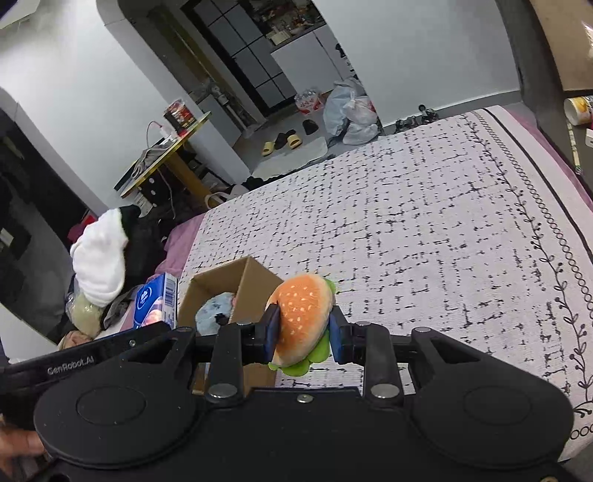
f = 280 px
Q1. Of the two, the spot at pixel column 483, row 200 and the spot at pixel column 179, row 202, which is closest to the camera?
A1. The spot at pixel column 483, row 200 is the nearer one.

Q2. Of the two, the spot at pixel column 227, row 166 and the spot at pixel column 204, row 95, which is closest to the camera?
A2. The spot at pixel column 227, row 166 is the nearer one.

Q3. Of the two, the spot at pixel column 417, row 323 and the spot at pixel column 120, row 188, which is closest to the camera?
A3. The spot at pixel column 417, row 323 is the nearer one.

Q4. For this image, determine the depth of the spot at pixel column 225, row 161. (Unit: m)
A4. About 1.93 m.

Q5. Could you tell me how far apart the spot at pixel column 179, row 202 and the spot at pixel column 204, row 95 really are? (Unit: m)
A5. roughly 1.88 m

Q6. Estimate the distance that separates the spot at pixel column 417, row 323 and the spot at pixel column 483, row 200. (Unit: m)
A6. Around 0.21 m, point to point.

